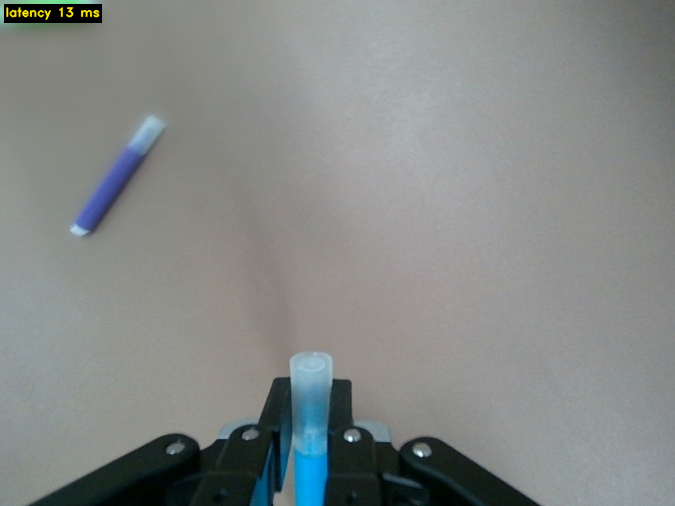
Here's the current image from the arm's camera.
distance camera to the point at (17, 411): 40.7 cm
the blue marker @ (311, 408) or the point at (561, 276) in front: The blue marker @ (311, 408)
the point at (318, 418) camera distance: 14.1 cm
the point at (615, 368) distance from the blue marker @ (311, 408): 25.8 cm
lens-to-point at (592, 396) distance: 29.4 cm
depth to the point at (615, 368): 29.2 cm
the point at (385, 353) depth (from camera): 33.0 cm
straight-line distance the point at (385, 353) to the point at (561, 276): 14.4 cm
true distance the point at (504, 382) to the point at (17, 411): 45.1 cm
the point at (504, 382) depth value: 30.8 cm
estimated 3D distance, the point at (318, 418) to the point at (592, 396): 24.8 cm
